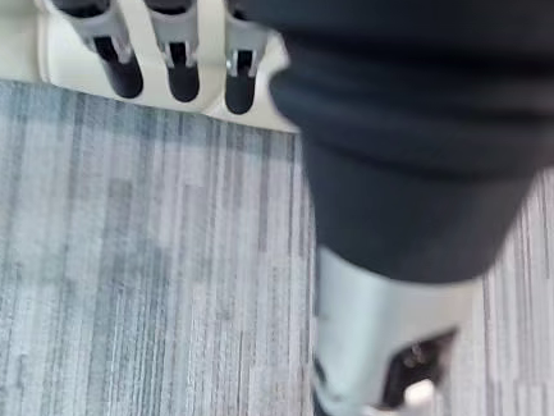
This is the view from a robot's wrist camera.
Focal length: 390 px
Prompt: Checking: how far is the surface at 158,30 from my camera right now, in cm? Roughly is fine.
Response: Looks like 15 cm.

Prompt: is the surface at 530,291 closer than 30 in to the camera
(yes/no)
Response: No.

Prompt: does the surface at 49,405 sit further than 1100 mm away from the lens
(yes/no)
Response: No.

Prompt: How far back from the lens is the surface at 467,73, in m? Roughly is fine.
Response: It's roughly 0.05 m from the lens.

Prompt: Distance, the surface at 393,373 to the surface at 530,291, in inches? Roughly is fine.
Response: Around 41 in.

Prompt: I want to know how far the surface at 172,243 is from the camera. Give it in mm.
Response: The depth is 606 mm.

